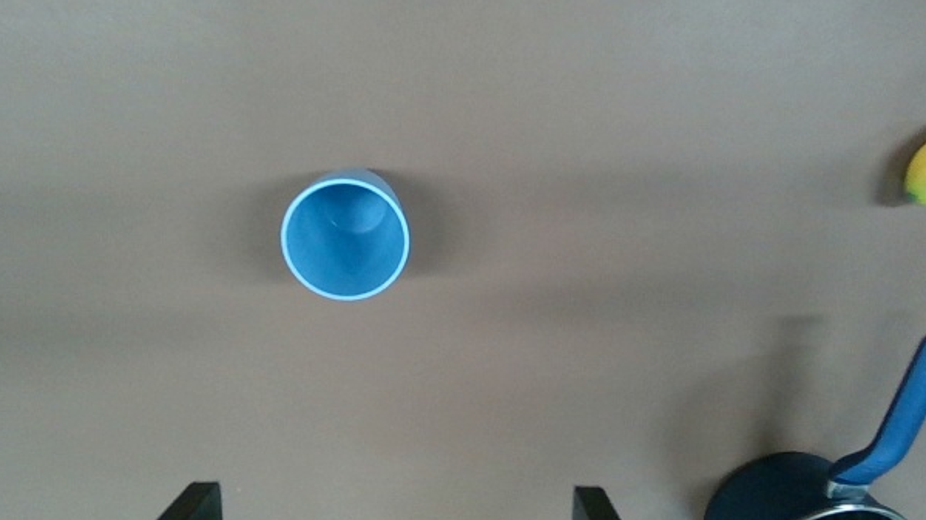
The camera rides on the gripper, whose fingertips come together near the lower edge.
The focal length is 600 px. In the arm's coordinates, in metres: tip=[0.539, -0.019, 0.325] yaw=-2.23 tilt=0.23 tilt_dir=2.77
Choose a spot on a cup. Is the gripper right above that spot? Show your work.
Cup: pixel (343, 230)
Where the gripper would land: (397, 256)
Error right in the picture ≈ -0.043 m
Error up in the picture ≈ -0.004 m
Picture right, in the arm's axes = (cos(yaw), sin(yaw)) = (cos(-2.23), sin(-2.23)) = (-0.612, -0.790)
Picture up, in the arm's axes = (-sin(yaw), cos(yaw)) = (0.790, -0.612)
Move = error right × picture right + error up × picture up = -0.043 × (-0.612, -0.790) + (-0.004) × (0.790, -0.612) = (0.023, 0.036) m
New position = tip + move = (0.539, -0.019) + (0.023, 0.036) = (0.562, 0.017) m
Distance to move = √(0.023² + 0.036²) = 0.043 m
Lined up (within 0.02 m)? 0.043 ≥ 0.02, so no
